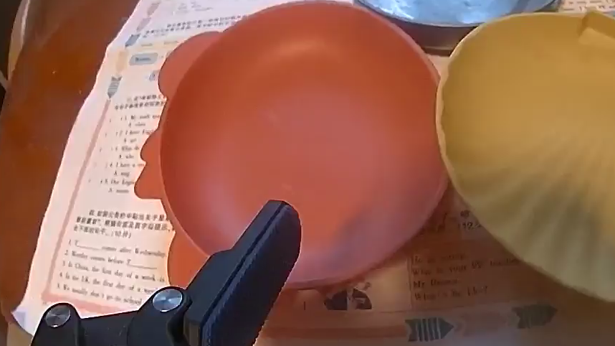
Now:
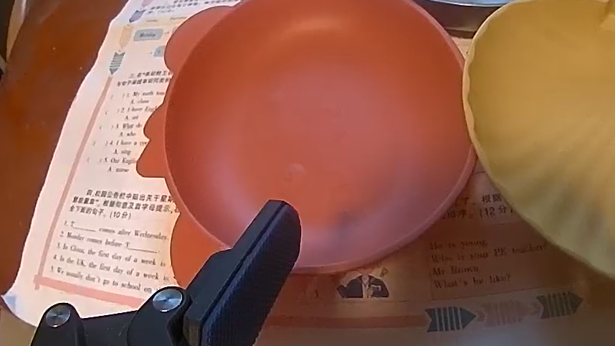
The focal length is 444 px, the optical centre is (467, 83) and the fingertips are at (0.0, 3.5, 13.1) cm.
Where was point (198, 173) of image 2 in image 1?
[192, 193]
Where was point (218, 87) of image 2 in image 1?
[209, 110]
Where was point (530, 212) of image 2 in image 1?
[501, 229]
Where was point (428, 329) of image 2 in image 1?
[408, 339]
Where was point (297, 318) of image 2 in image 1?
[289, 329]
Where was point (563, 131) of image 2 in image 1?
[538, 146]
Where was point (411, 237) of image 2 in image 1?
[388, 253]
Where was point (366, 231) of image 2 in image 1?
[349, 247]
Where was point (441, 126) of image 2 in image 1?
[419, 145]
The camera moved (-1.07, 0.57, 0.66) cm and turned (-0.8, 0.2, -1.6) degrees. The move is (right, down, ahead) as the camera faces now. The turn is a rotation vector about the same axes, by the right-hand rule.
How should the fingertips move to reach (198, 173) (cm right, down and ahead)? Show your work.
Match in image 1: (192, 193)
Lens distortion: too large to triangulate
Estimated depth ≈ 15.3 cm
Right of the camera ≈ -10.9 cm
Down from the camera ≈ 3.6 cm
Offset = (right, down, depth) − fingertips = (-10.9, 3.6, 15.3) − (0.0, 3.5, 13.1) = (-10.9, 0.1, 2.2) cm
Is that point where the fingertips would close? no
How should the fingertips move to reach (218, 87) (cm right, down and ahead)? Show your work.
Match in image 1: (209, 110)
Lens distortion: too large to triangulate
Estimated depth ≈ 18.6 cm
Right of the camera ≈ -11.8 cm
Down from the camera ≈ 0.2 cm
Offset = (right, down, depth) − fingertips = (-11.8, 0.2, 18.6) − (0.0, 3.5, 13.1) = (-11.8, -3.3, 5.5) cm
Is that point where the fingertips would close? no
